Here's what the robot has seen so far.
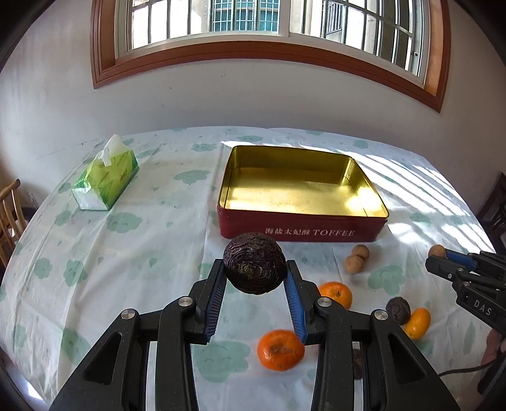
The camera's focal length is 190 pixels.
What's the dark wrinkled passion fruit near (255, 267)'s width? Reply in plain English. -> roughly 1.4 inches
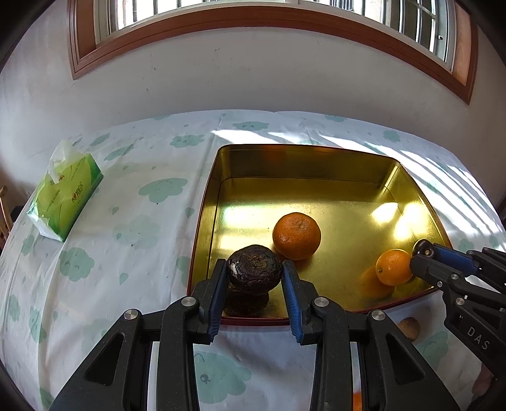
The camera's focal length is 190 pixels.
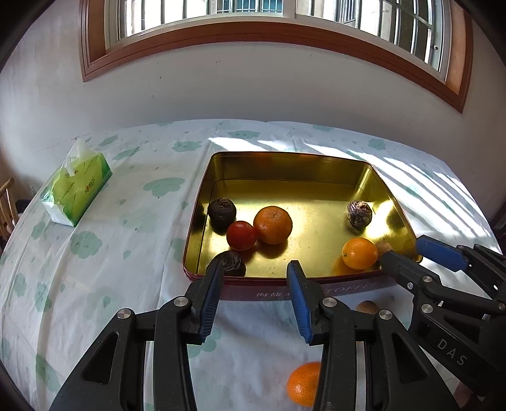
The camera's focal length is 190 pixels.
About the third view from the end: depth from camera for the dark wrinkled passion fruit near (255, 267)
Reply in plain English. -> Approximately 4.1 inches.
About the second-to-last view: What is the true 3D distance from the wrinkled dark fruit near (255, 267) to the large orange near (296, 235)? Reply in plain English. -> Around 2.4 inches, point to point.
